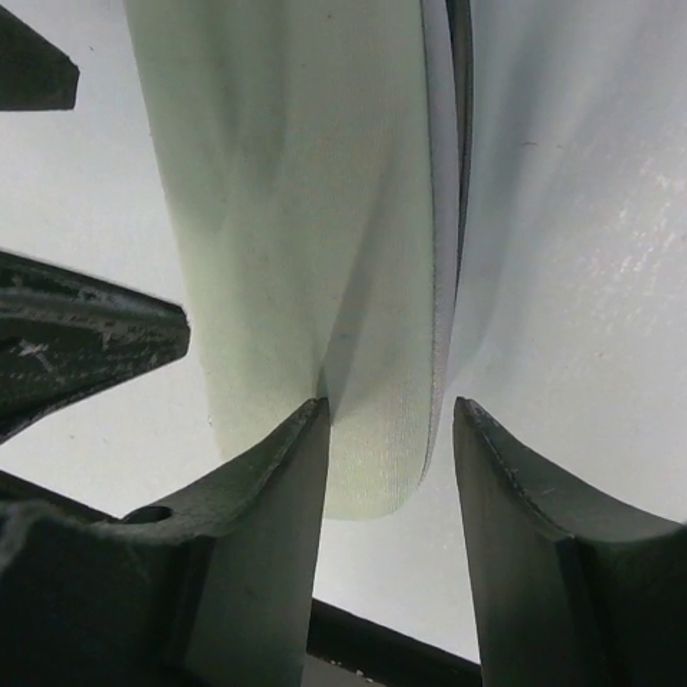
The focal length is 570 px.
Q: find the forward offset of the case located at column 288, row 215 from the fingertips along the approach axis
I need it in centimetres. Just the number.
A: 3.2
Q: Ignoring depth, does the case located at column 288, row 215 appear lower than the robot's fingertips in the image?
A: no
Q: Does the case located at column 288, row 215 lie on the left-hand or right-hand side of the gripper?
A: left
